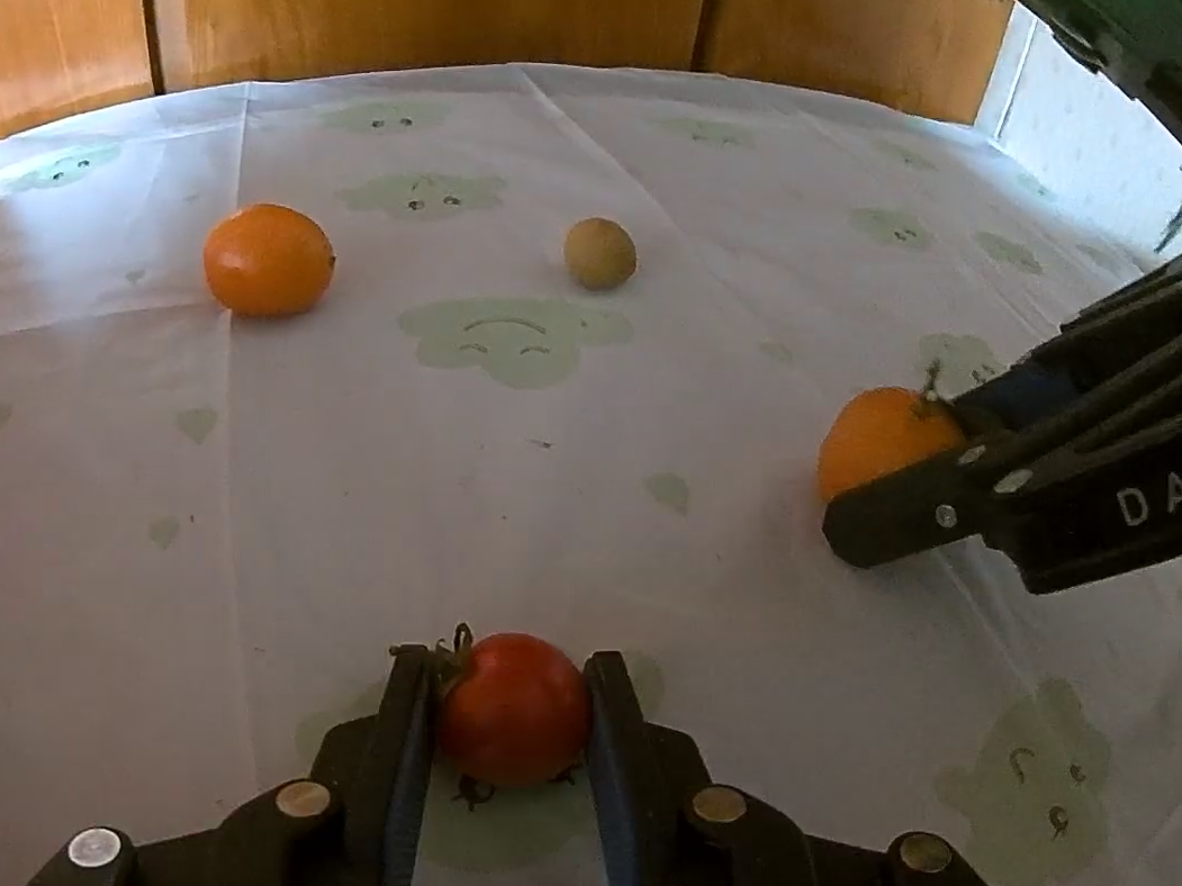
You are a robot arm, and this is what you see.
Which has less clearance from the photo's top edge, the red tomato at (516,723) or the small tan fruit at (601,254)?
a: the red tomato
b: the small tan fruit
b
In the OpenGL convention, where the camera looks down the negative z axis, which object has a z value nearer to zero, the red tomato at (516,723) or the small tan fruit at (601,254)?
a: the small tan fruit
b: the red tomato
b
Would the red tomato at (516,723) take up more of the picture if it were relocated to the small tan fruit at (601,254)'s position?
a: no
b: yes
a
